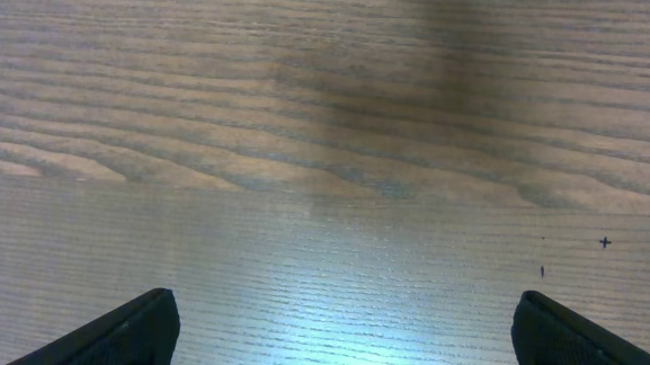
camera range to the spot at pixel x=433, y=0:
219 mm
the spot at pixel x=163, y=88 depth:
238 mm
d(the spot at pixel x=493, y=208, the spot at pixel x=433, y=0):
131 mm
the spot at pixel x=208, y=214 distance to camera:
227 mm
the spot at pixel x=166, y=212 camera depth:
231 mm
